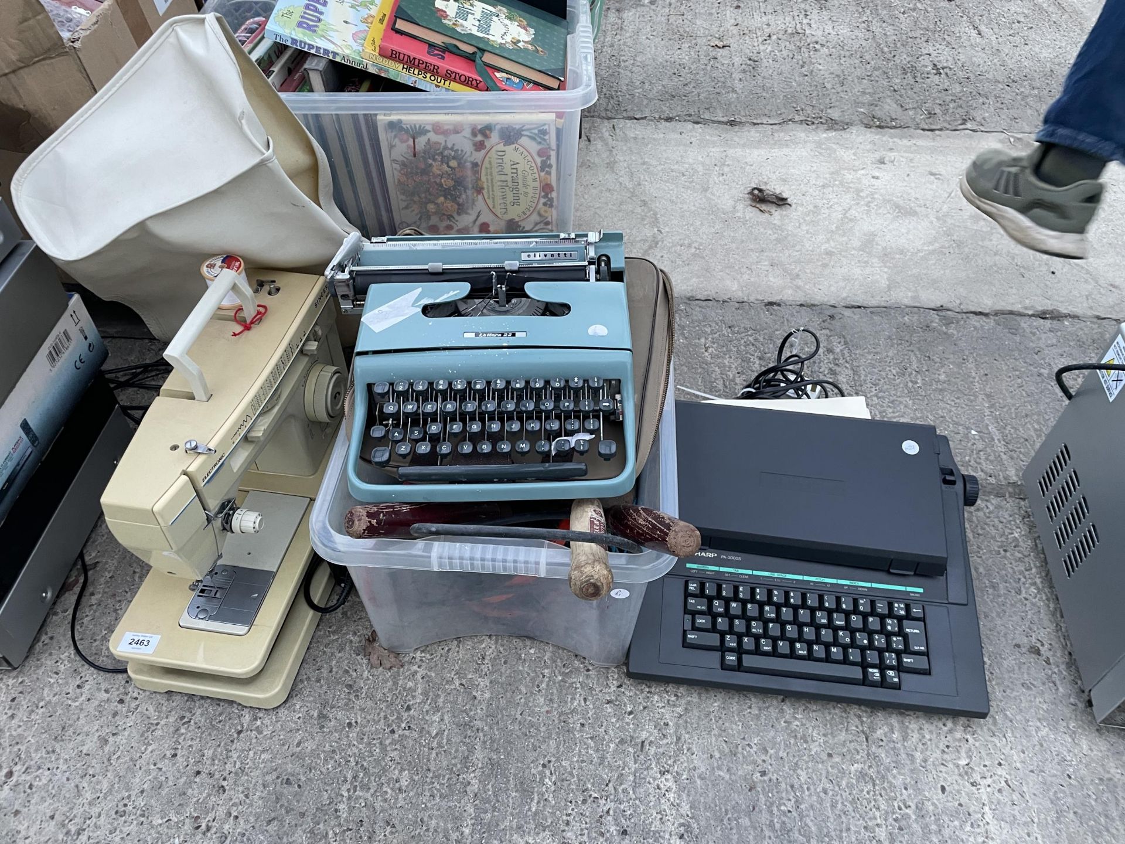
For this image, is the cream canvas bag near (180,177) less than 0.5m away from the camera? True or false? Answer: False.
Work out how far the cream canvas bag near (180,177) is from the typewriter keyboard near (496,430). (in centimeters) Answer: 40.9
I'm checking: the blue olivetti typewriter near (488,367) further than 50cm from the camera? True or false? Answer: True.
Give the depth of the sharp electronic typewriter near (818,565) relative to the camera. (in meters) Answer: 1.116
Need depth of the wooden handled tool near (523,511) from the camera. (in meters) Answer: 1.040
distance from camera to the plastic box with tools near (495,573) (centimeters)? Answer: 101.9
